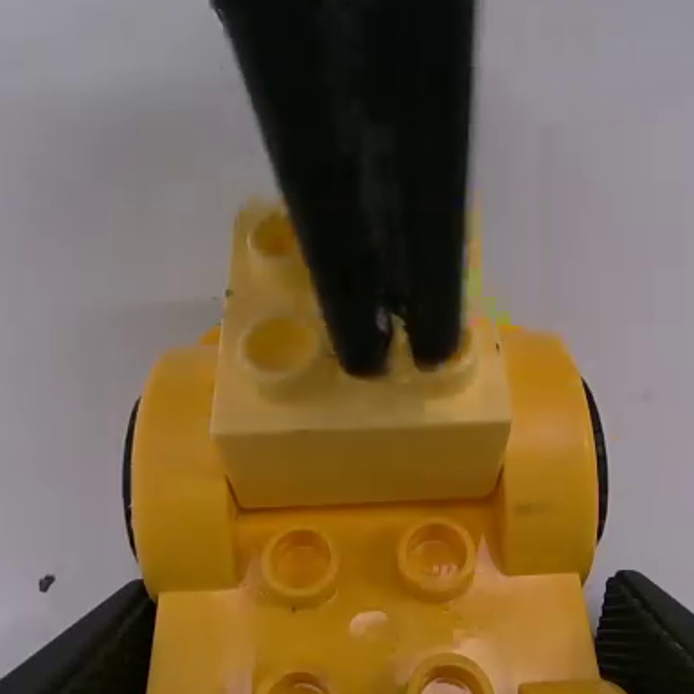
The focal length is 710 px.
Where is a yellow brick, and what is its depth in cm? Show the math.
Location: (364, 459)
Endpoints: (220, 350), (508, 381)
Apparent span = √((508 - 220)² + (381 - 350)²) = 290 px
True span ≈ 3.1 cm
Distance = focal length · true span / apparent span = 710 · 3.1 / 290 = 7.6 cm
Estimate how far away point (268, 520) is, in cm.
8.4
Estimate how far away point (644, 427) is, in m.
0.120
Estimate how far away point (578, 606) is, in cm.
8.2
